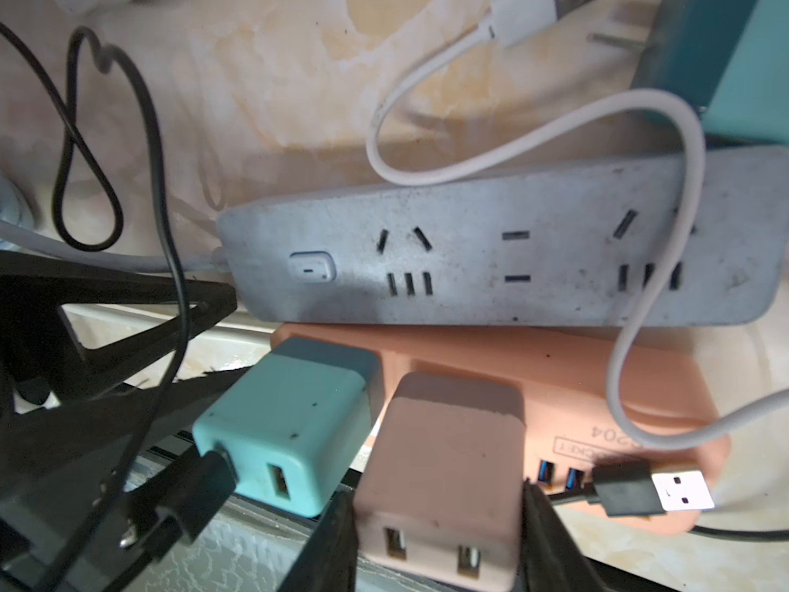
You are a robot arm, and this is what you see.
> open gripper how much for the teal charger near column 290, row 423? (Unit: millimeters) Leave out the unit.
45
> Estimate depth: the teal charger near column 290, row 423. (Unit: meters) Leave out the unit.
0.108
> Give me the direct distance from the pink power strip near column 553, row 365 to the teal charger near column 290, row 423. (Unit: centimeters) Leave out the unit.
8.5
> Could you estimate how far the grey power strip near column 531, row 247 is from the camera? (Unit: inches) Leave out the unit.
4.3
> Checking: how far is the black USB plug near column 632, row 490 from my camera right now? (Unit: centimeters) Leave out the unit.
11.5
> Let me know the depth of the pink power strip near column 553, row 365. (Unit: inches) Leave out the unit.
4.7
